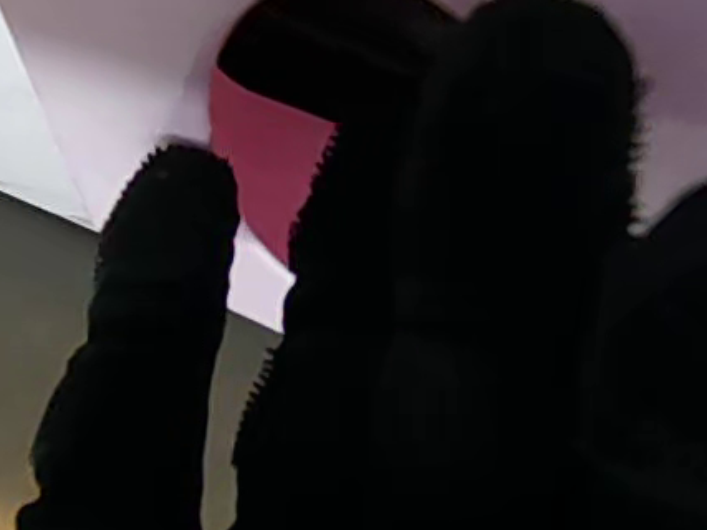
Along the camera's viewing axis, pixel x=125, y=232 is 15 cm out.
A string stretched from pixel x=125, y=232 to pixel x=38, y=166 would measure 26 cm.
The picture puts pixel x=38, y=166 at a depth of 39 cm.
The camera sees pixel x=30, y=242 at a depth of 44 cm.
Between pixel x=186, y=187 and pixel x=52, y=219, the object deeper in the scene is pixel x=52, y=219.
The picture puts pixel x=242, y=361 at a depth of 43 cm.
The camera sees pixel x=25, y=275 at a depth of 44 cm.
